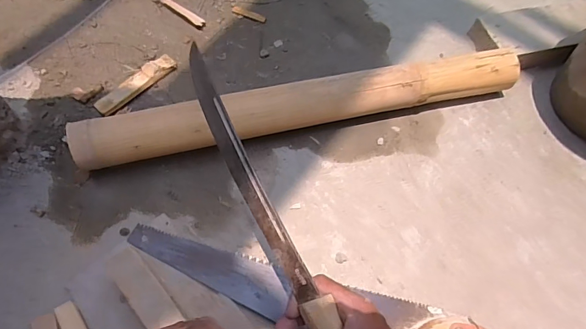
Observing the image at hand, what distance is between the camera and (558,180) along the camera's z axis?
639 millimetres

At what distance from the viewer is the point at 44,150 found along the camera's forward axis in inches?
22.25

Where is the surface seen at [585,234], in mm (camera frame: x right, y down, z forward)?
(418, 103, 611)

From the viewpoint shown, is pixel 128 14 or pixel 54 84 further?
pixel 128 14

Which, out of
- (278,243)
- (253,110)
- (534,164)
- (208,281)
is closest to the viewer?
(278,243)

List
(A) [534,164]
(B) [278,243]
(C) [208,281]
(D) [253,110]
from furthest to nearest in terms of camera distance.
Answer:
1. (A) [534,164]
2. (D) [253,110]
3. (C) [208,281]
4. (B) [278,243]

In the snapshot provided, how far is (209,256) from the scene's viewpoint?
523 millimetres

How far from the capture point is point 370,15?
2.507ft

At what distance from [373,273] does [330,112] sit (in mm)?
239

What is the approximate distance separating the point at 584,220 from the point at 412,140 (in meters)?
0.268

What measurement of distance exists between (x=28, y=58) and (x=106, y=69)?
0.423 ft

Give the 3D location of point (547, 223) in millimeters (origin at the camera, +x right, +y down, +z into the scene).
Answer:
(366, 87, 612)

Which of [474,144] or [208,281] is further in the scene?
[474,144]

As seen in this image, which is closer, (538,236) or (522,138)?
(538,236)

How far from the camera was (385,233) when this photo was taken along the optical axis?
0.580 meters

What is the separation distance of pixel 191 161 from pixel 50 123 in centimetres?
22.0

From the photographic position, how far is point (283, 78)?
0.679 metres

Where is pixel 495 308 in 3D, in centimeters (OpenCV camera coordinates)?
(26.5, 19.1, 54.9)

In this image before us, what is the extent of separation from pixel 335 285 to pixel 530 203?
0.398 metres

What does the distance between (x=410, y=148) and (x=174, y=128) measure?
35.7cm

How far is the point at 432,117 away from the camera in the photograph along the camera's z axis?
2.214ft

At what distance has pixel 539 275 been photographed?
58.5cm

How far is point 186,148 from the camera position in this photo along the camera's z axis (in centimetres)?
56.8
